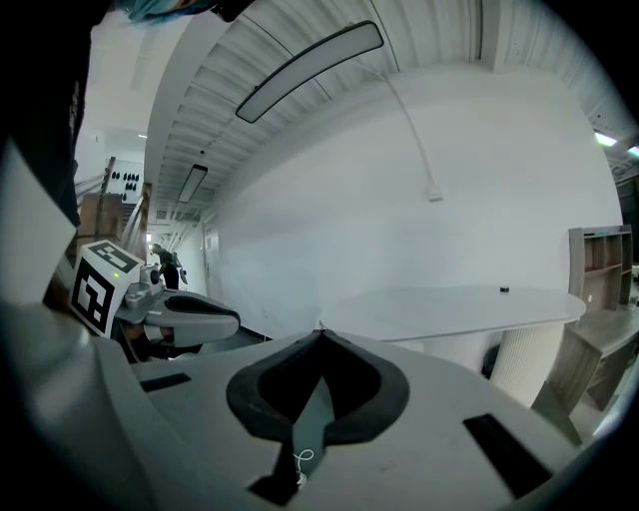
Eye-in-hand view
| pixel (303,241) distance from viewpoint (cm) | 133.0 |
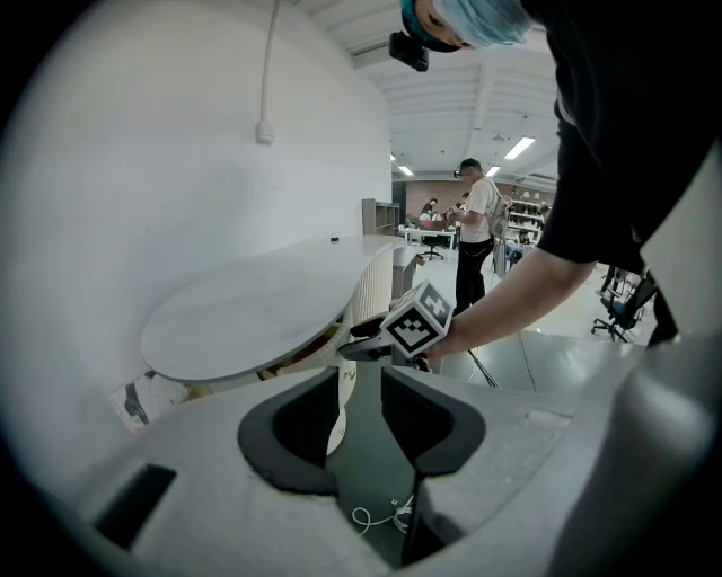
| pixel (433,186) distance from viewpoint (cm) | 491.4 |
